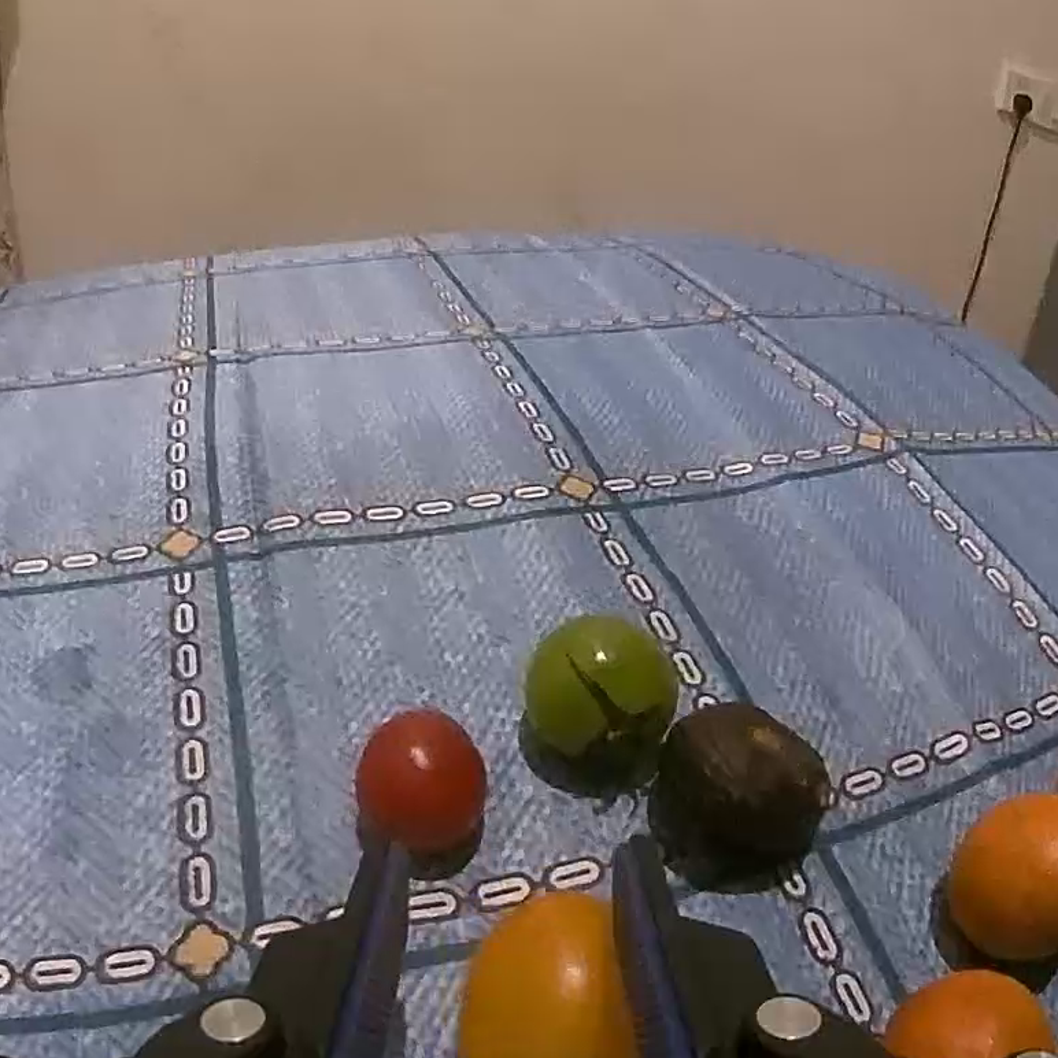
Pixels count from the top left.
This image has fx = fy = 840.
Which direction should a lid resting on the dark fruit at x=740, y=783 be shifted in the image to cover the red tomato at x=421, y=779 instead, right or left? left
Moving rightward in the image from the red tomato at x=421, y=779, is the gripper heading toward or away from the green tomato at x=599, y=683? toward
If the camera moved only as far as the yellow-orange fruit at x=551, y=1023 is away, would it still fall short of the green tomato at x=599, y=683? yes
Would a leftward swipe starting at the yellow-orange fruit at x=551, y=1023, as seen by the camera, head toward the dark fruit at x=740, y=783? no
